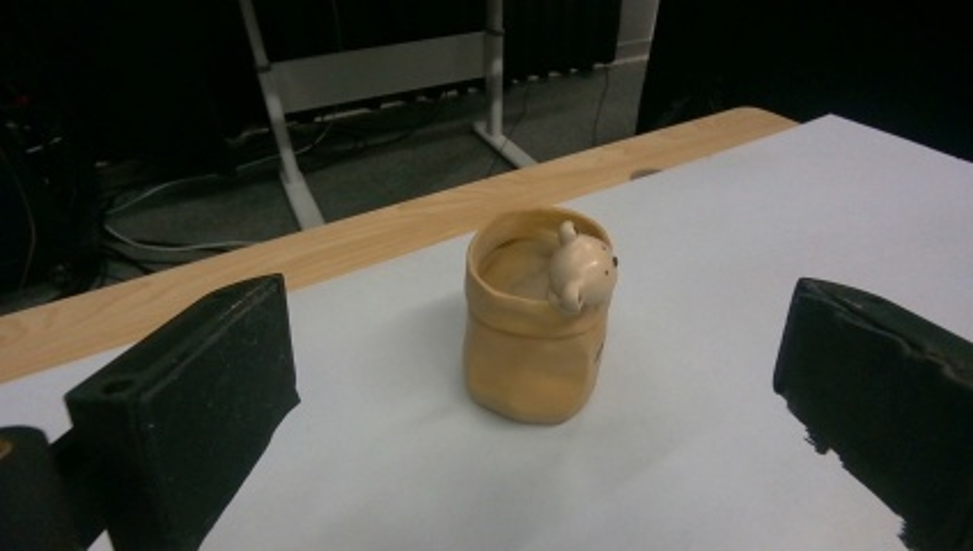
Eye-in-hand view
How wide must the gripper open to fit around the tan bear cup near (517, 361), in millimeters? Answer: 61 millimeters
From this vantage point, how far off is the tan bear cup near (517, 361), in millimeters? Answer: 223 millimeters
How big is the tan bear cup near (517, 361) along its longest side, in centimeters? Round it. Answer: 11 centimeters
